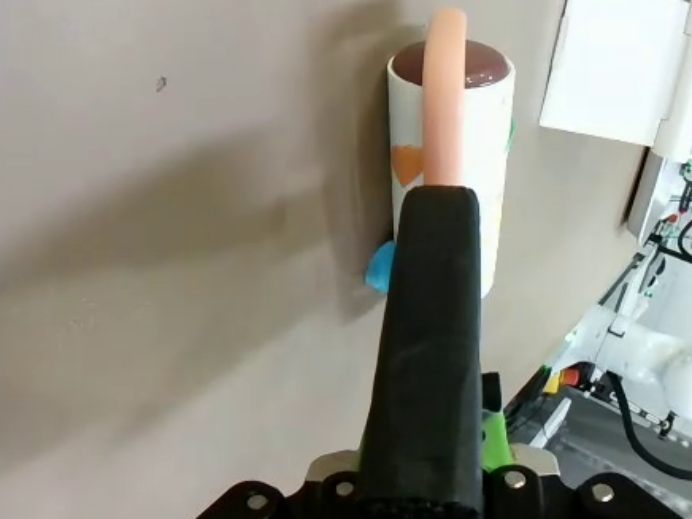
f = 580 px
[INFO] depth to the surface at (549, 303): 56 cm
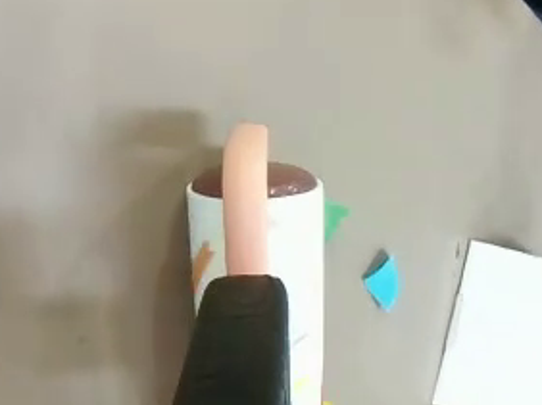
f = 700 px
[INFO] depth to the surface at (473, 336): 40 cm
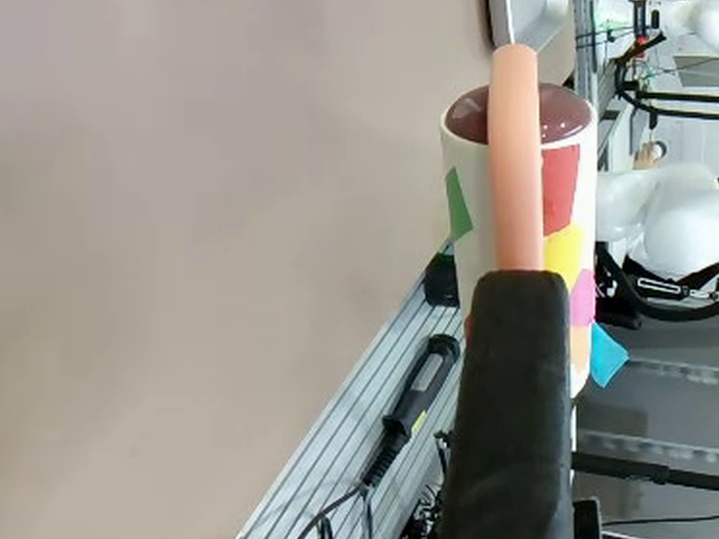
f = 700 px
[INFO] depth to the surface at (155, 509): 36 cm
